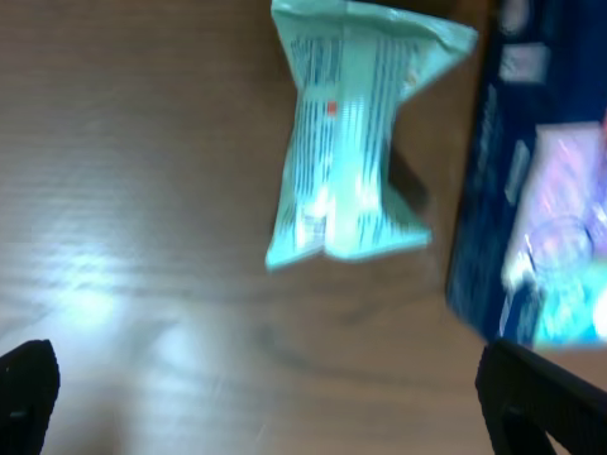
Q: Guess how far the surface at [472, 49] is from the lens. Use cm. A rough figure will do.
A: ~21 cm.
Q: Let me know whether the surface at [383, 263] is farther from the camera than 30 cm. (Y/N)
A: N.
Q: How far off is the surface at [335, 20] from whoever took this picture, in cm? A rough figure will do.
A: ~18 cm.
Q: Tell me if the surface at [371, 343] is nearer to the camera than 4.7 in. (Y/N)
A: N.
